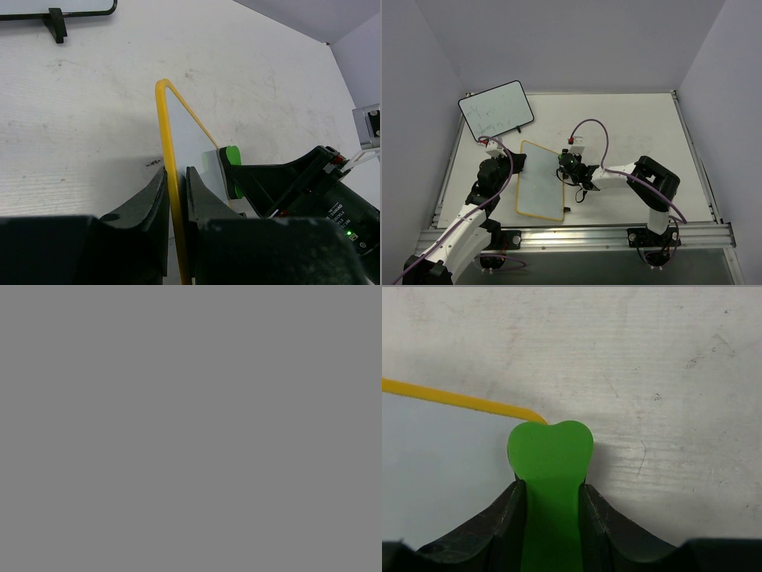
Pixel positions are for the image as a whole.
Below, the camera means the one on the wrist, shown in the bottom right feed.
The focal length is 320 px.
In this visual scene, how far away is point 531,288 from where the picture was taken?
0.22m

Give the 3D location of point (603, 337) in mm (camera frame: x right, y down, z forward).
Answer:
(19, -56, 198)

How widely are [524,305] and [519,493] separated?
0.14 m

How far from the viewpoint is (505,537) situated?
3.23 inches

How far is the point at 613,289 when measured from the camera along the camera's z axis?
203 millimetres

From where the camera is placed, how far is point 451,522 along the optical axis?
5.77 inches

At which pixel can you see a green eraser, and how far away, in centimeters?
[550, 456], 14.2 centimeters

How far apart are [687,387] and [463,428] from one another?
0.12 meters

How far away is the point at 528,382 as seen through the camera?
0.669 feet

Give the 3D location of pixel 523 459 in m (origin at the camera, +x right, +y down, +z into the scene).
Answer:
(-0.022, 0.013, 0.141)

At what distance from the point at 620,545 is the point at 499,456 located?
0.10 metres

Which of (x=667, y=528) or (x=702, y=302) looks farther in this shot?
(x=702, y=302)

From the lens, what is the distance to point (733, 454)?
0.546 ft

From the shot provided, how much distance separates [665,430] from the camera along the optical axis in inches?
6.98

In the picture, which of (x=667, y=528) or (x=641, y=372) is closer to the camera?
(x=667, y=528)

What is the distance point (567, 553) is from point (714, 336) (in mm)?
139

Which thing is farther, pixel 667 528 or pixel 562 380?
pixel 562 380

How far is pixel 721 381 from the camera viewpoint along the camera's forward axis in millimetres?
176
